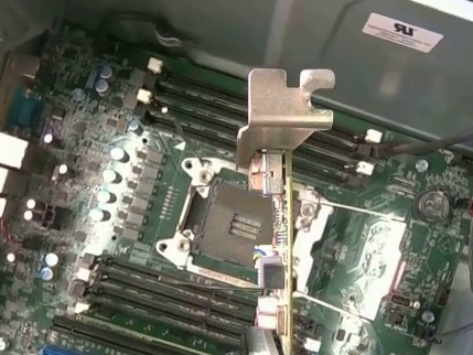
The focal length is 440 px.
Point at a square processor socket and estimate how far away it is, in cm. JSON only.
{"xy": [229, 222], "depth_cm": 28.1}
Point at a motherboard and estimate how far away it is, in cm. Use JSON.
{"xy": [135, 266], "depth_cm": 27.6}
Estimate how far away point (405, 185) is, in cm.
28.6
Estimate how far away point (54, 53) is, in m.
0.28
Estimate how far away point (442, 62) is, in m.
0.19
